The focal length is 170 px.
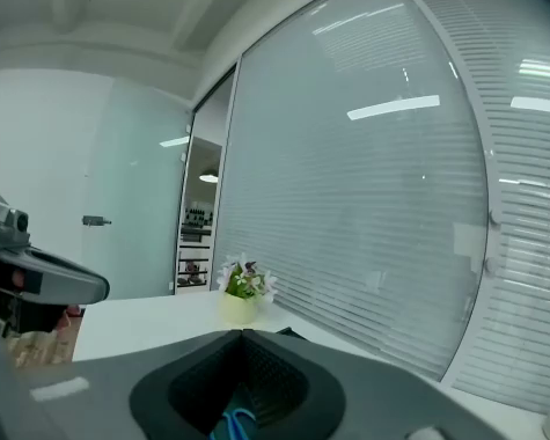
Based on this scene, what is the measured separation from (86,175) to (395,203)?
193.3 centimetres

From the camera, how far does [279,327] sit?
46.6 centimetres

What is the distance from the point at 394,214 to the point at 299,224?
0.30 metres

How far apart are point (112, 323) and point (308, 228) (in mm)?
651

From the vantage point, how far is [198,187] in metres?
2.40

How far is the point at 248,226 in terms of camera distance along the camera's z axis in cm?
82.1

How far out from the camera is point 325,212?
0.57 meters

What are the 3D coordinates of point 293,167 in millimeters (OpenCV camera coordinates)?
(74, -204, 682)

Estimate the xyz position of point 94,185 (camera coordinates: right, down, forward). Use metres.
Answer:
(-1.473, -0.343, 0.998)

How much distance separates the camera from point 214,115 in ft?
6.29

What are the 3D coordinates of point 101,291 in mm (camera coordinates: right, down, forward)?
(-144, 57, 95)

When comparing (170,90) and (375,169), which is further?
(170,90)

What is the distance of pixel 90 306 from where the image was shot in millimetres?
296

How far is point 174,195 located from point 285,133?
4.769 ft

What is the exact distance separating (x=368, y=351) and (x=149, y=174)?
198.3cm

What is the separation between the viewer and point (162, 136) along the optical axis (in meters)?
1.52

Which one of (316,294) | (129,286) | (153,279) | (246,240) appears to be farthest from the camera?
(153,279)

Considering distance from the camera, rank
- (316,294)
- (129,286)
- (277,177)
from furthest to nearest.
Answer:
(129,286) → (277,177) → (316,294)

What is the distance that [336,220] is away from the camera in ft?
1.77

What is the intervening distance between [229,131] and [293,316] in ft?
3.58

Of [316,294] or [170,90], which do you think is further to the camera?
[170,90]

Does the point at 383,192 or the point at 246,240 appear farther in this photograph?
the point at 246,240

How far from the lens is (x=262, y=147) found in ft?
2.71
